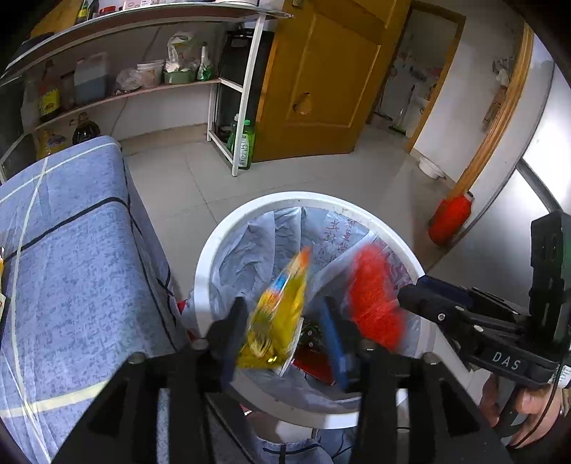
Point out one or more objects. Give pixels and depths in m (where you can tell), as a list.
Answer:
- yellow door [321, 79]: 0.828 m
- blurred yellow snack wrapper [278, 318]
- blue cloth [71, 257]
- white round trash bin [205, 271]: 0.165 m
- red container [451, 218]: 0.820 m
- shelf rack [228, 82]: 0.716 m

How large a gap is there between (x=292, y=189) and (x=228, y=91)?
57.0 centimetres

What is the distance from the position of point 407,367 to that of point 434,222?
115.8cm

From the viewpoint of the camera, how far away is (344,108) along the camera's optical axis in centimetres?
105.3

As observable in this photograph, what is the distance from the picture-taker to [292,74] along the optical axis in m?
0.745

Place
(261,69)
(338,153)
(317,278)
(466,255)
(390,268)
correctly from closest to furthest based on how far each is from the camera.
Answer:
(390,268)
(317,278)
(466,255)
(261,69)
(338,153)

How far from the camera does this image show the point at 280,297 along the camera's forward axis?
0.142 metres

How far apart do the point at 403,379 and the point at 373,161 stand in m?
1.690

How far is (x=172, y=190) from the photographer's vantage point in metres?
0.806

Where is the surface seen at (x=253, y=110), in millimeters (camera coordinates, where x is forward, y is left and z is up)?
(859, 132, 610)

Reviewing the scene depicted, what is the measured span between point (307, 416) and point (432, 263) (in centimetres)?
103.5

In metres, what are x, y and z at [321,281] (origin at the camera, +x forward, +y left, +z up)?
(0.298, -0.053, -0.050)

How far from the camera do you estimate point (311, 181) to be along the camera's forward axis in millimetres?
1052

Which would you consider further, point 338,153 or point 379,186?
point 338,153

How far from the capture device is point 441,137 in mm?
1614

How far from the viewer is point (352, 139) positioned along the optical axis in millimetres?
1304

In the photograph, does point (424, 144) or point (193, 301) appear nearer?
point (193, 301)

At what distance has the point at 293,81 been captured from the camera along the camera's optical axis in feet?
2.565
